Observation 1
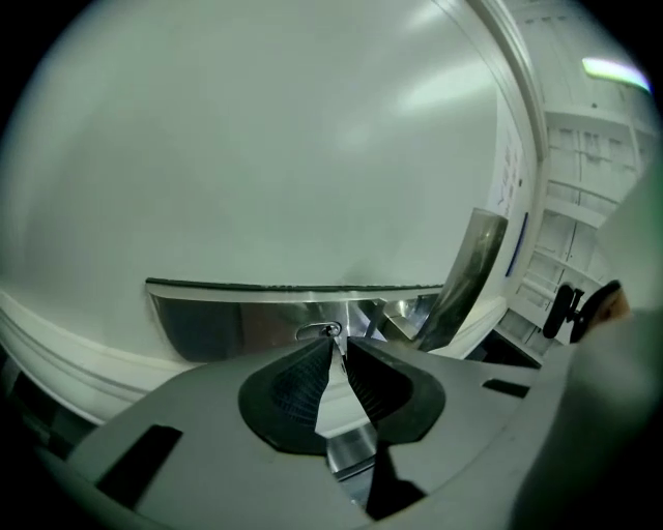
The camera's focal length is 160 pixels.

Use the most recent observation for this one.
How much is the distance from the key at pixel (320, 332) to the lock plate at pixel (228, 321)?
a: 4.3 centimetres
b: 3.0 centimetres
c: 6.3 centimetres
c: 6.3 centimetres
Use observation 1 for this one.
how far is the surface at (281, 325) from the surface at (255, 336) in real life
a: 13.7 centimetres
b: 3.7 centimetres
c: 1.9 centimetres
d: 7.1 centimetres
c: 1.9 centimetres
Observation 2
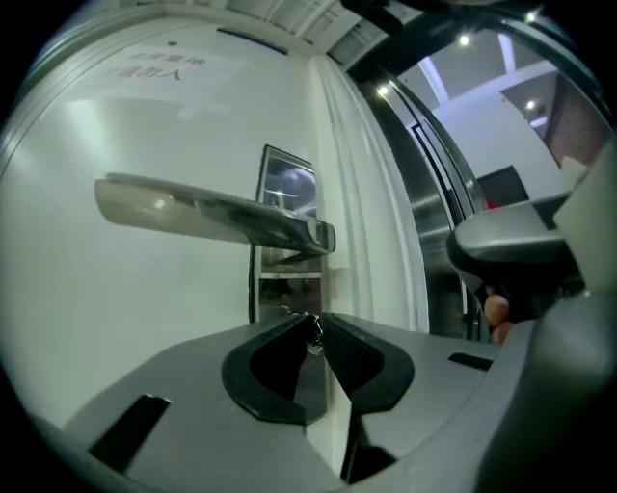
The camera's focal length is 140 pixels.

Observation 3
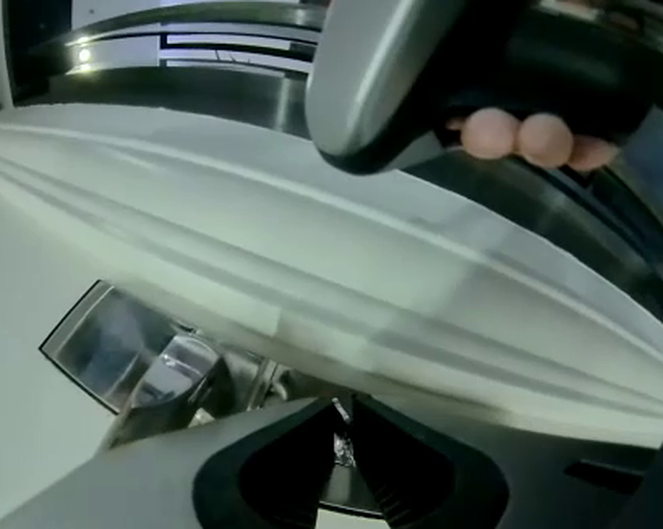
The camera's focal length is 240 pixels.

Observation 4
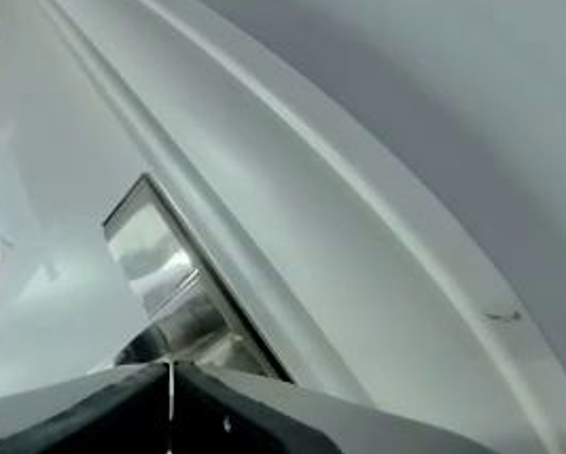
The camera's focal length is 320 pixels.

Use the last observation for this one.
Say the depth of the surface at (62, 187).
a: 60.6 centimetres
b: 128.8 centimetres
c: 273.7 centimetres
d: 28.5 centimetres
d: 28.5 centimetres
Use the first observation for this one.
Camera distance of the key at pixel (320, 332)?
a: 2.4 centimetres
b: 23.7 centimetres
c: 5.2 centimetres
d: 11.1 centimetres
d: 11.1 centimetres
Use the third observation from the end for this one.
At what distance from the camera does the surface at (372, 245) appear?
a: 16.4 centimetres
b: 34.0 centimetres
a: 16.4 centimetres
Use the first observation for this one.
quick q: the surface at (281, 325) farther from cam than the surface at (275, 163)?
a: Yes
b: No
a: Yes
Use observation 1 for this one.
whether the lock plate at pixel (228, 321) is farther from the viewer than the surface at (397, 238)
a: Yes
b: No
b: No
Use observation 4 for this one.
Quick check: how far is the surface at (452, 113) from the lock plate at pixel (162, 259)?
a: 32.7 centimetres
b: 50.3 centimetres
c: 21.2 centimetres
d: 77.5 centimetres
c: 21.2 centimetres
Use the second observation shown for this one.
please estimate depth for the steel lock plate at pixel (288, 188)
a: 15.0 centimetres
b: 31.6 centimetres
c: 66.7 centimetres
a: 15.0 centimetres
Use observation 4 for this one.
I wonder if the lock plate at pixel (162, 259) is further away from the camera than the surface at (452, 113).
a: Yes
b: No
a: Yes
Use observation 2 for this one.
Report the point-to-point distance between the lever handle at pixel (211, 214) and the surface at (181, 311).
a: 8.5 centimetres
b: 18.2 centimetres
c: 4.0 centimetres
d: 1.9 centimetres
a: 8.5 centimetres
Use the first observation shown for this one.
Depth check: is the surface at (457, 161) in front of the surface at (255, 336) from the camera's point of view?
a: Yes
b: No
b: No
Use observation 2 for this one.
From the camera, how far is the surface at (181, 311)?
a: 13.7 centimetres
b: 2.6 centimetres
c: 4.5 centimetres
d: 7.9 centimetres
d: 7.9 centimetres
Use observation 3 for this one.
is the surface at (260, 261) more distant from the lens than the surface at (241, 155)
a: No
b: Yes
a: No
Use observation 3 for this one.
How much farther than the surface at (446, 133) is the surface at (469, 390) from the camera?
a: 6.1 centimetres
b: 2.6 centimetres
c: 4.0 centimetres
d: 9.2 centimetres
a: 6.1 centimetres
